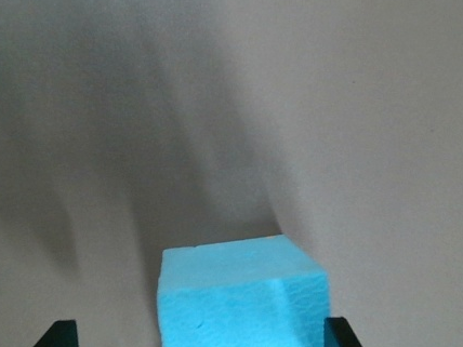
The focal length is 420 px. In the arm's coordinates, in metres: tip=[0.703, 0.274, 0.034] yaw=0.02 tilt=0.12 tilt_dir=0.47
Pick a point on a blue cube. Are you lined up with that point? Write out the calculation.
Blue cube: pixel (243, 337)
Going straight down, the gripper lands at: (202, 323)
Gap right in the image ~ 0.012 m
Gap up in the image ~ 0.006 m, after correcting for the viewing angle (in raw pixels, the point is below the landing spot)
Image right, in the arm's axes = (cos(yaw), sin(yaw)) = (cos(0.02), sin(0.02)) = (1.000, 0.020)
Image up, in the arm's axes = (-sin(yaw), cos(yaw)) = (-0.020, 1.000)
Move = gap right * image right + gap up * image up = 0.012 * (1.000, 0.020) + 0.006 * (-0.020, 1.000) = (0.012, 0.006) m
Goal = tip + move = (0.703, 0.274) + (0.012, 0.006) = (0.715, 0.280) m
Distance to move = sqrt(0.012**2 + 0.006**2) = 0.013 m
Lined up (within 0.02 m)? 0.013 < 0.02, so yes
